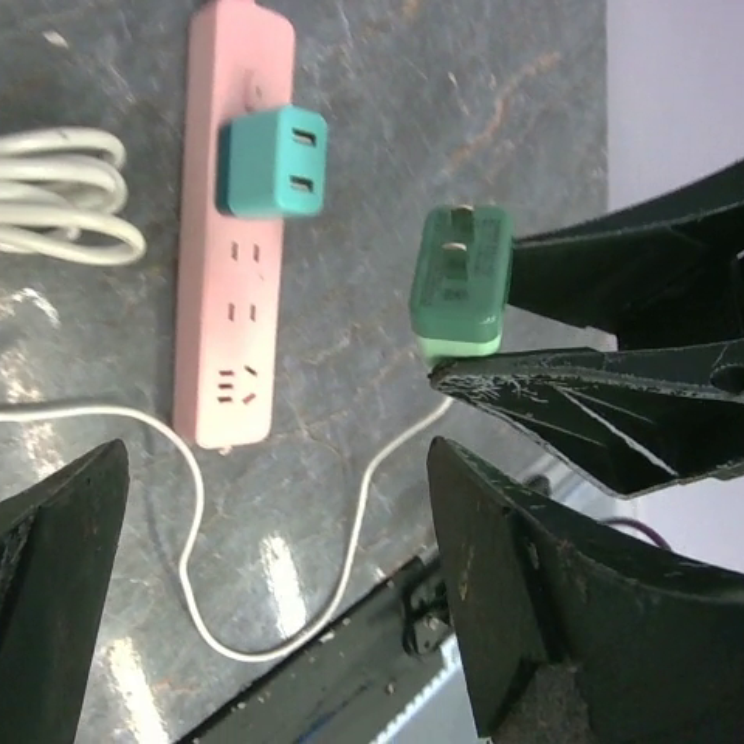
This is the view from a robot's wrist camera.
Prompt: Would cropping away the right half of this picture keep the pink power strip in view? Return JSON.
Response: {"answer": "yes"}

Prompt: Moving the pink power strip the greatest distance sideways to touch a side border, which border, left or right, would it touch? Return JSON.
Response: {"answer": "right"}

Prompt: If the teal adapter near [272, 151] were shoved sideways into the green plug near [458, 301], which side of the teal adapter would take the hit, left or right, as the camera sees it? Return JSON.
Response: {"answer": "right"}

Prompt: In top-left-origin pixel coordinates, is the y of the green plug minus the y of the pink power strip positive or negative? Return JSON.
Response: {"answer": "positive"}

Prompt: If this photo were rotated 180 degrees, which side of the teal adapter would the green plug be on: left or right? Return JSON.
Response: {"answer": "left"}

